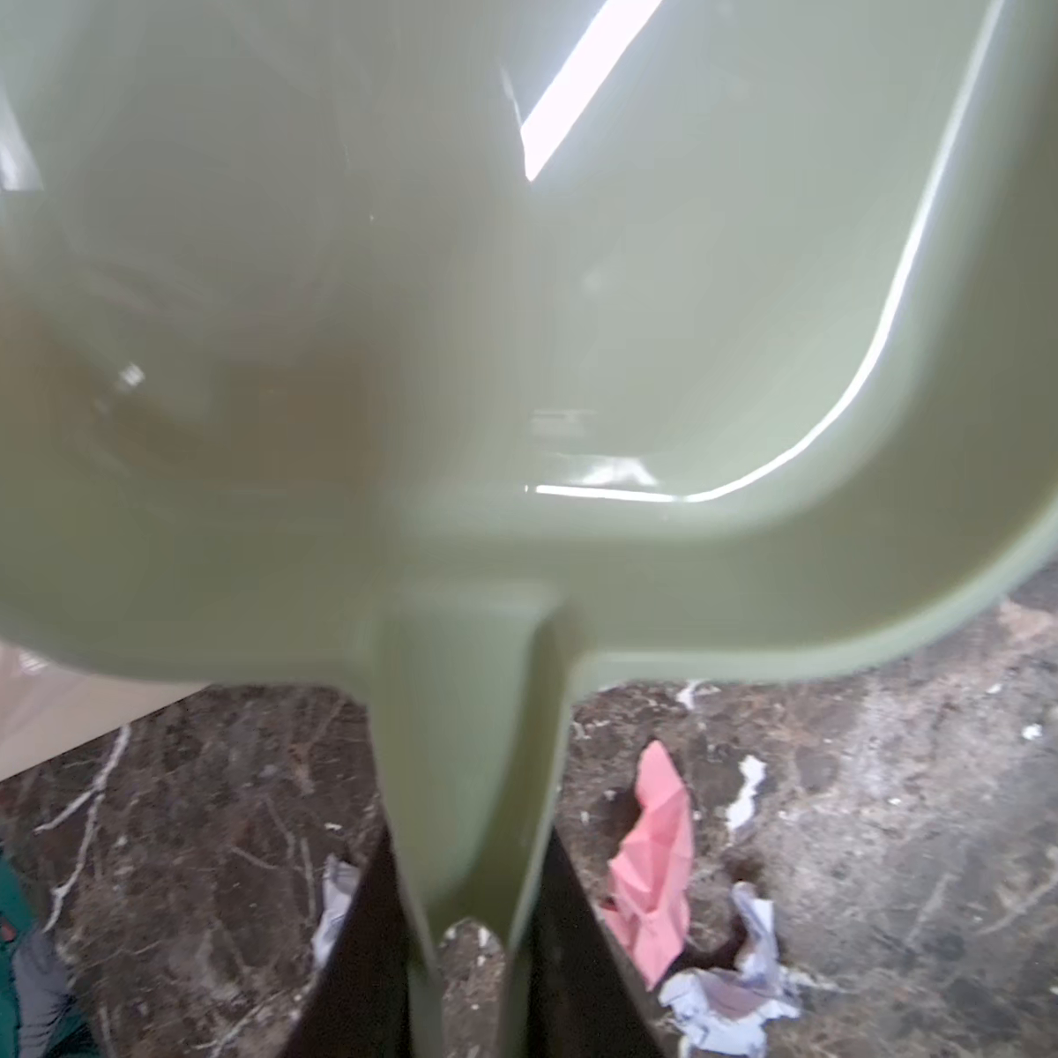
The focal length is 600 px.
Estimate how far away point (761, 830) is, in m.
0.240
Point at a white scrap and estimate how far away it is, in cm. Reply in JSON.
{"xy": [741, 809], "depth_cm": 24.3}
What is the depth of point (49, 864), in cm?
44.6
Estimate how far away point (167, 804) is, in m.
0.389
